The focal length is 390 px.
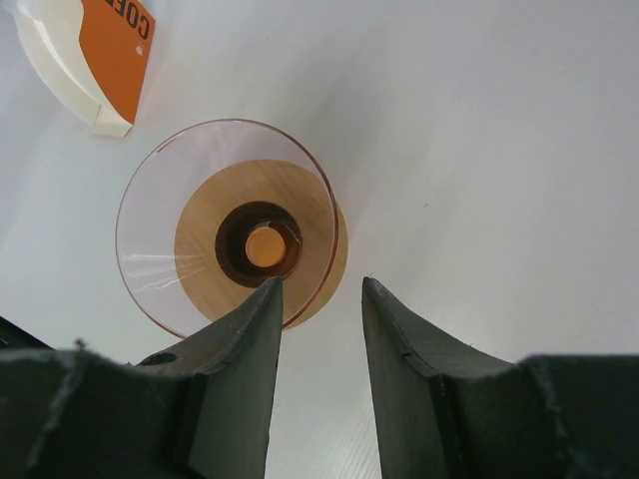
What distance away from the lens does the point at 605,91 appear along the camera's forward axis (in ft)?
1.31

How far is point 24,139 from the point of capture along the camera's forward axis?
0.45m

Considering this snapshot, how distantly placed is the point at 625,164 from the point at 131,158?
52.2 centimetres

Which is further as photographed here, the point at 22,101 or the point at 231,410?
the point at 22,101

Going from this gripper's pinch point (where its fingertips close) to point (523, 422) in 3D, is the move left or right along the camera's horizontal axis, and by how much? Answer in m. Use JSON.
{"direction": "right", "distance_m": 0.020}

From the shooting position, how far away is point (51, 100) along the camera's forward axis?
451 mm

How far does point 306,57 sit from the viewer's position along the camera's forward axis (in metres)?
0.43

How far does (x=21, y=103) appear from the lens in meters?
0.45

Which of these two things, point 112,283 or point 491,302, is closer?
point 491,302

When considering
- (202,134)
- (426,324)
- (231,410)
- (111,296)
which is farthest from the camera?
(111,296)

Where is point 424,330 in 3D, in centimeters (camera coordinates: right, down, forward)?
(2.4, 2.1, 9.3)

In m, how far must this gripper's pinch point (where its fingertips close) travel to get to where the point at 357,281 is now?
0.25

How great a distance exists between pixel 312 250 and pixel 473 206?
0.21 meters

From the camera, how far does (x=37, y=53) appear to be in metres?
0.37

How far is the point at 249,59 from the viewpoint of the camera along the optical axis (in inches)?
17.22

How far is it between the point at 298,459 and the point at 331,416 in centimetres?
5.3

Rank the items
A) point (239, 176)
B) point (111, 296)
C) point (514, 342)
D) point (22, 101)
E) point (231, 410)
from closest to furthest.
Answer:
1. point (231, 410)
2. point (239, 176)
3. point (514, 342)
4. point (111, 296)
5. point (22, 101)

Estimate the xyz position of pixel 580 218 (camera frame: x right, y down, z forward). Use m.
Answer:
(0.256, -0.024, 0.386)

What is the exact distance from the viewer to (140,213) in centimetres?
21.3

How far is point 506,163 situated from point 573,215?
0.08 metres

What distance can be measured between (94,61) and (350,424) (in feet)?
1.42

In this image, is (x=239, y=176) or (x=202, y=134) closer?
(x=202, y=134)

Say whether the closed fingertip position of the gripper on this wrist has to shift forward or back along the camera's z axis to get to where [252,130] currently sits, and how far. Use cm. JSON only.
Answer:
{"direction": "forward", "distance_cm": 6.0}

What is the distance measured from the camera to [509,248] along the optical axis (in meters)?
0.39

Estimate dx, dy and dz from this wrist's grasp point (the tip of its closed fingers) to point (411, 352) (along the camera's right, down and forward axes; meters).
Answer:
(0.019, 0.005, -0.071)

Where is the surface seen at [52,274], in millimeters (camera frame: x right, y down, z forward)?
(-298, 36, 424)

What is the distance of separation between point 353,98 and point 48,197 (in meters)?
0.36
